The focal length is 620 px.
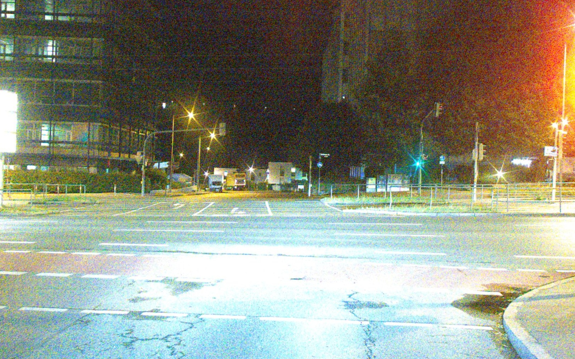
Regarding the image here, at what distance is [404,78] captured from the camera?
52.9 m

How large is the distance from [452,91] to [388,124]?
683 centimetres

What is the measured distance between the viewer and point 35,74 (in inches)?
2341

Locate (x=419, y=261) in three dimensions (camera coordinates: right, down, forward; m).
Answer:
(2.53, 1.51, 11.83)

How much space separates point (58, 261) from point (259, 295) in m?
4.44

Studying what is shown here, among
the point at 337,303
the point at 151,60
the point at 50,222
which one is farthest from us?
the point at 151,60

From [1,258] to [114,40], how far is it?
2057 inches

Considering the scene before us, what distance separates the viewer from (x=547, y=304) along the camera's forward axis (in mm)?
7782

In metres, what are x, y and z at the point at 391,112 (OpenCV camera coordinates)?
(8.87, -5.43, 52.38)

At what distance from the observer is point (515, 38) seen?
51.8 meters

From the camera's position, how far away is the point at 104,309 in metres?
7.17

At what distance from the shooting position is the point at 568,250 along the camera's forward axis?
46.1 feet

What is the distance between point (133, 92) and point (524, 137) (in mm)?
40438

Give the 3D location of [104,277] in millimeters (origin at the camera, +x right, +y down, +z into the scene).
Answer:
(-2701, 1388, 9248)

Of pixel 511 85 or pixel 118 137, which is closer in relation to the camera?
pixel 511 85

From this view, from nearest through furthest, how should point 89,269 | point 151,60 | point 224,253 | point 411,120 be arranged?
1. point 89,269
2. point 224,253
3. point 411,120
4. point 151,60

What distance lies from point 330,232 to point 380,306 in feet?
30.7

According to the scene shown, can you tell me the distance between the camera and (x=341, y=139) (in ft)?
189

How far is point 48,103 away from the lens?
59.6 m

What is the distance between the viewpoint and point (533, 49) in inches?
1939

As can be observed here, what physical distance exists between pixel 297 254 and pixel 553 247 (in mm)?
6354

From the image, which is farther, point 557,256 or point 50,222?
point 50,222
